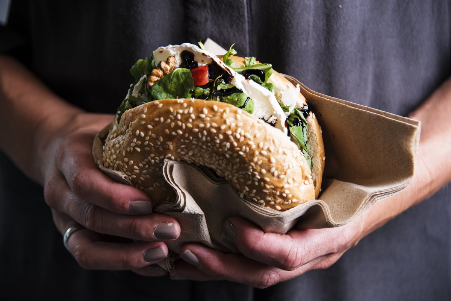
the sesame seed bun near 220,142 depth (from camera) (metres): 0.233
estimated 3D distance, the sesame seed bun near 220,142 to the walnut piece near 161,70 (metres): 0.052
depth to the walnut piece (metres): 0.252
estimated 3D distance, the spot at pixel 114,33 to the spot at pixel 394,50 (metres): 0.201
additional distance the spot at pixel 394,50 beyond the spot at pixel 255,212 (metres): 0.098
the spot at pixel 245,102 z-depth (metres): 0.252
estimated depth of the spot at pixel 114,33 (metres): 0.344
